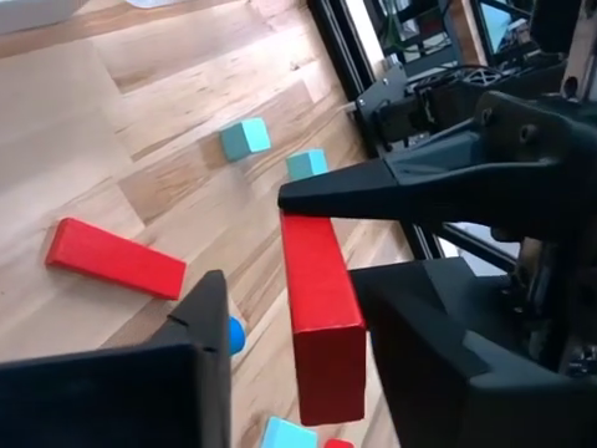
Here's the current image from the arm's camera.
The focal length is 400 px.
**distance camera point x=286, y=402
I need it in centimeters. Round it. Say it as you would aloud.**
Thirty-eight centimetres.

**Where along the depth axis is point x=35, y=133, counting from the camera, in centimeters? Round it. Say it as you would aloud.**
Twenty-four centimetres.

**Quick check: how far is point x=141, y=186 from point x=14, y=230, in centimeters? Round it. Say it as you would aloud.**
Nine centimetres.

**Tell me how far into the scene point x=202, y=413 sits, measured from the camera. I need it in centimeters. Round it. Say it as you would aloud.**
Five centimetres.

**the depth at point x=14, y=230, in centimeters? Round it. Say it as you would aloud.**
Twenty-three centimetres.

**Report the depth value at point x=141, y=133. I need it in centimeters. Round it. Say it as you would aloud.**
Thirty centimetres.

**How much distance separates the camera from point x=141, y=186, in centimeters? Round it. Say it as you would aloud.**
Thirty centimetres.

